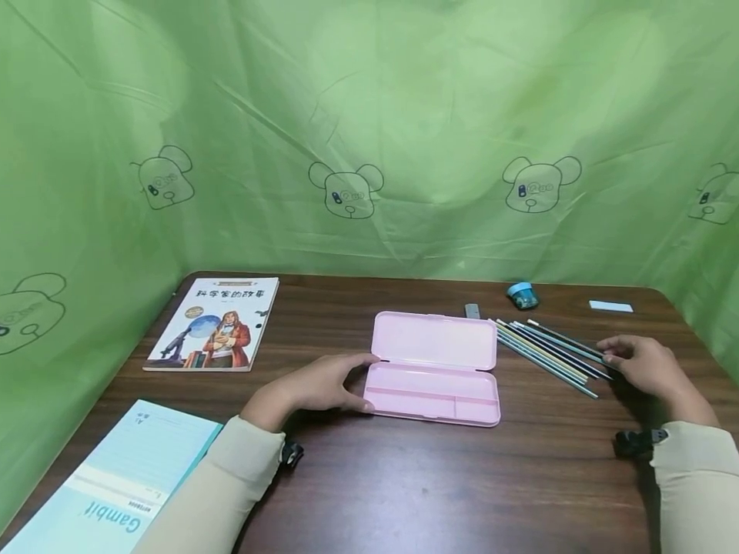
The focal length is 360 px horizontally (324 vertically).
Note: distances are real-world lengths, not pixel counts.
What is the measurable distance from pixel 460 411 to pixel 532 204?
395mm

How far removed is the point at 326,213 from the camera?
2.101 feet

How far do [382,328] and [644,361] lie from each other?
0.39 metres

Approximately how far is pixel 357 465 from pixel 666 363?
0.45 metres

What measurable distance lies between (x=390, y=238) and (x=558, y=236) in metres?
0.31

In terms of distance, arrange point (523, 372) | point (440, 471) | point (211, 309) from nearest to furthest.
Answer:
point (440, 471), point (523, 372), point (211, 309)

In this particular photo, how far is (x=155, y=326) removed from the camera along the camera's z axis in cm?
66.7

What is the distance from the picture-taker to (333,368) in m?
0.48

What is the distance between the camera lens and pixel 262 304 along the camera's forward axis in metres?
0.69

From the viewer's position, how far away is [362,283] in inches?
29.85

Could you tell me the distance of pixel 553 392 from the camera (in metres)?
0.55

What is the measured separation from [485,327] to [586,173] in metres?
0.32

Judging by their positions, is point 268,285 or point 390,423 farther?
point 268,285

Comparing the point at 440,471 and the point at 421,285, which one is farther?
the point at 421,285

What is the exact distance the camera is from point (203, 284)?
0.74 metres

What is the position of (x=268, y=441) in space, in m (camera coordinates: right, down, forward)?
(-0.112, 0.205, 0.406)

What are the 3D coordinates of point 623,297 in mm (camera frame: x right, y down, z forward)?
(510, 47, 697)

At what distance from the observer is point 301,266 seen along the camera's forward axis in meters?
0.76

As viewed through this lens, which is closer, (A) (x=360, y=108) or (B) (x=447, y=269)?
(A) (x=360, y=108)

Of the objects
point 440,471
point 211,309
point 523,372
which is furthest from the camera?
point 211,309

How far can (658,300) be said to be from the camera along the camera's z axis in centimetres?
68.9

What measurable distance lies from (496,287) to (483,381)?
264 mm

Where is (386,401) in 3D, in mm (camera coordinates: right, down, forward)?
(26, 204, 528)
